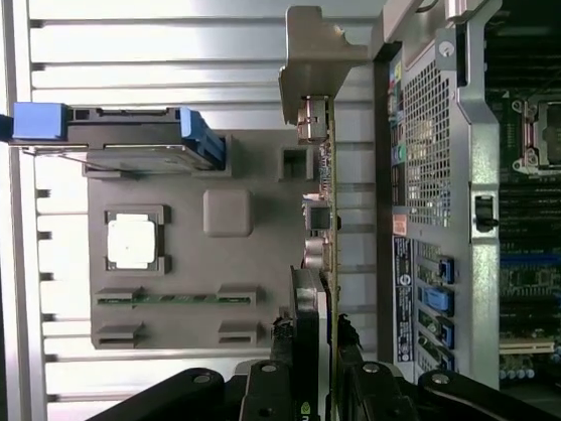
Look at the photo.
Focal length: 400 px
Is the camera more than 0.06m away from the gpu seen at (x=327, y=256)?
Yes.
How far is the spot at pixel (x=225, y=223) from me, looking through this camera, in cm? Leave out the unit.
23.8
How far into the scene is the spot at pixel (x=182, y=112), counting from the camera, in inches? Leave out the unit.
8.6
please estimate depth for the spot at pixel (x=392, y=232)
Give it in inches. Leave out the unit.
14.3
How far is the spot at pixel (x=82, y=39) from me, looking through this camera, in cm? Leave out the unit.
38.5
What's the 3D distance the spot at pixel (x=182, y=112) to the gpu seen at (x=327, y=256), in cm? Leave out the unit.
12.3
